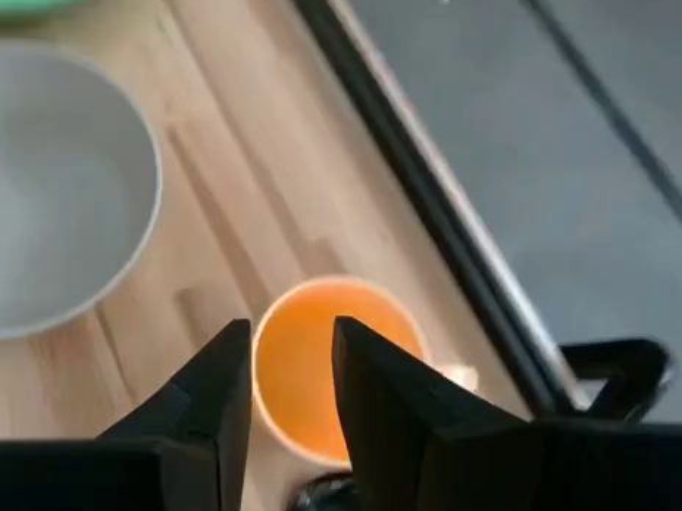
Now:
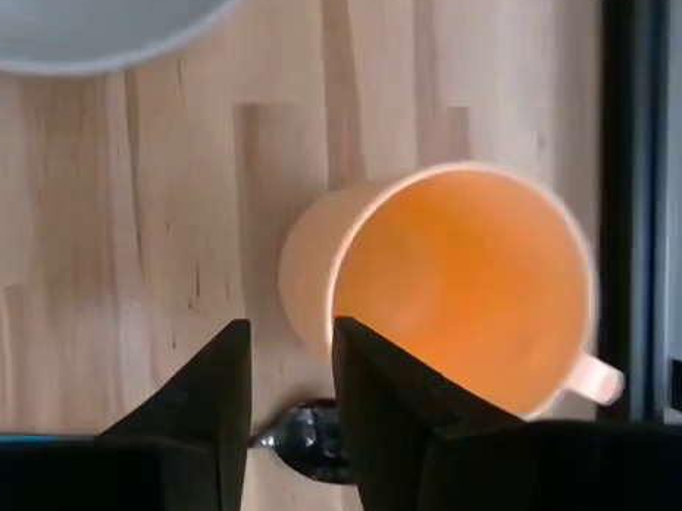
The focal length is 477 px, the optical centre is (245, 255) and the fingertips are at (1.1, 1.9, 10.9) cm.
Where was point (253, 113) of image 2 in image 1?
[184, 296]
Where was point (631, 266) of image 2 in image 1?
[484, 299]
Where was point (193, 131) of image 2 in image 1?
[150, 324]
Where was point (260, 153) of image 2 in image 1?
[198, 316]
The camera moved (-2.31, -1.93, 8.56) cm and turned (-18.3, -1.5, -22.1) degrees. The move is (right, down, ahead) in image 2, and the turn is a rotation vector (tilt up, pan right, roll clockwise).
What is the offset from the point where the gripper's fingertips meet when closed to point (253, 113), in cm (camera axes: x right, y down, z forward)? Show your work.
Same point in image 1: (184, 296)
Lens distortion: small
Corrected for the turn = (184, 296) rotated by (18.3, 1.5, 22.1) degrees = (213, 121)
Parallax in x = 213 - 253 = -40 px
Pixels from centre = 213 - 245 = -32 px
Depth = (focal length * move right - pixels from centre * move ahead) / parallax = (477 * (-2.31) - (-32) * 8.56) / (-40) = (-1101.87 - (-273.92)) / (-40) = -827.95 / (-40) = 20.7 cm
Right of the camera = (x - centre x) * depth / focal length = (253 - 245) * 20.7 / 477 = 0.3 cm
Down from the camera = (y - centre y) * depth / focal length = (113 - 255) * 20.7 / 477 = -6.2 cm
Offset = (right, down, depth) - fingertips = (0.3, -6.2, 20.7) - (1.1, 1.9, 10.9) = (-0.8, -8.1, 9.8) cm
Would closing now pinch that exact spot? no
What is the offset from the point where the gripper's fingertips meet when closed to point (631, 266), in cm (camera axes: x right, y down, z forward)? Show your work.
Same point in image 1: (484, 299)
Lens distortion: small
Corrected for the turn = (484, 299) rotated by (18.3, 1.5, 22.1) degrees = (492, 239)
Parallax in x = 492 - 631 = -139 px
Pixels from centre = 492 - 245 = 247 px
Depth = (focal length * move right - pixels from centre * move ahead) / parallax = (477 * (-2.31) - 247 * 8.56) / (-139) = (-1101.87 - 2114.32) / (-139) = -3216.19 / (-139) = 23.1 cm
Right of the camera ~ 18.9 cm
Down from the camera ~ 0.6 cm
Offset = (right, down, depth) - fingertips = (18.9, 0.6, 23.1) - (1.1, 1.9, 10.9) = (17.8, -1.3, 12.2) cm
Would closing now pinch that exact spot? no
